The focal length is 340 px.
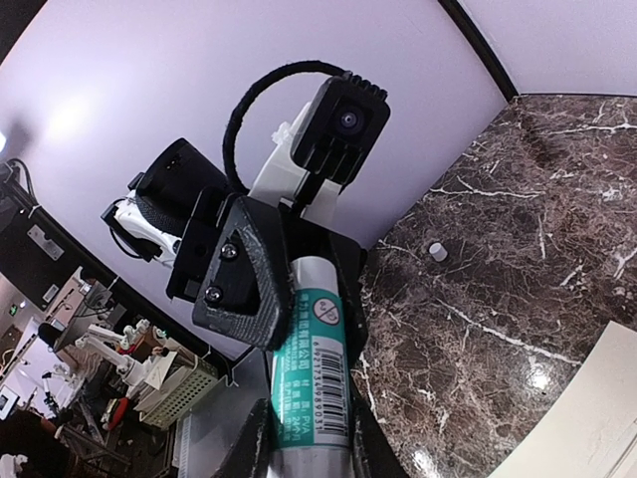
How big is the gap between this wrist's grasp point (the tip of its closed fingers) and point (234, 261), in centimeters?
7.9

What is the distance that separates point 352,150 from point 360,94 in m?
0.03

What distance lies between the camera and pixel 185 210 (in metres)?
0.23

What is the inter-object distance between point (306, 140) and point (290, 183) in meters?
0.03

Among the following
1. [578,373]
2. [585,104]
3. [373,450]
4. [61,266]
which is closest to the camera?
[373,450]

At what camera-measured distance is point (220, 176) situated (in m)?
0.24

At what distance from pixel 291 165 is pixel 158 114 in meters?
0.56

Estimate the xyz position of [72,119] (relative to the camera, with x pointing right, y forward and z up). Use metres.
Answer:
(-0.499, 0.568, 0.254)

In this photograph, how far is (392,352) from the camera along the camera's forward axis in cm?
48.5

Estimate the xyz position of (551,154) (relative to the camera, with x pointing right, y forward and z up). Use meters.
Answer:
(0.425, 0.481, 0.148)

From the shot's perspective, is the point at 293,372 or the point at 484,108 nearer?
the point at 293,372

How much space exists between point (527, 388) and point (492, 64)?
753mm

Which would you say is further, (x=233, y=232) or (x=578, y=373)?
(x=578, y=373)

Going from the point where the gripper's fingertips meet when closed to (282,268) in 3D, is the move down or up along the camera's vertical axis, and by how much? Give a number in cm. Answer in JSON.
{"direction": "up", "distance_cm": 4.2}

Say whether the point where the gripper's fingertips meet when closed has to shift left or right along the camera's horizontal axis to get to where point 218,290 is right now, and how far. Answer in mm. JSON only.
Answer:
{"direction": "left", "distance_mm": 41}

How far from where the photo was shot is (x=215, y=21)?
57.1cm

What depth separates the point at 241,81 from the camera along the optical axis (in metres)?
0.62

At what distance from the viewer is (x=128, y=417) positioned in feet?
8.03

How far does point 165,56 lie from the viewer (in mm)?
574

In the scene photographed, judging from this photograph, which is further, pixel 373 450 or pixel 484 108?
pixel 484 108

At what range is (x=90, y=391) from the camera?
2523 mm

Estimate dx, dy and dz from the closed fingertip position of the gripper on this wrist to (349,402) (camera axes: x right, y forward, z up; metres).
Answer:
(0.010, -0.009, 0.008)

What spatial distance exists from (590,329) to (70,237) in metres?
0.92

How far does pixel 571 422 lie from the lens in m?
0.23

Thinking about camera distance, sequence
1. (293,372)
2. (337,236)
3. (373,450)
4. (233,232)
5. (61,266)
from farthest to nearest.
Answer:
(61,266) > (337,236) > (233,232) > (293,372) > (373,450)

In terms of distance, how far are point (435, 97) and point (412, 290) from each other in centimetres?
45.9

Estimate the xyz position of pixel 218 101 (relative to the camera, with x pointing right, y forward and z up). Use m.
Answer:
(-0.181, 0.626, 0.276)
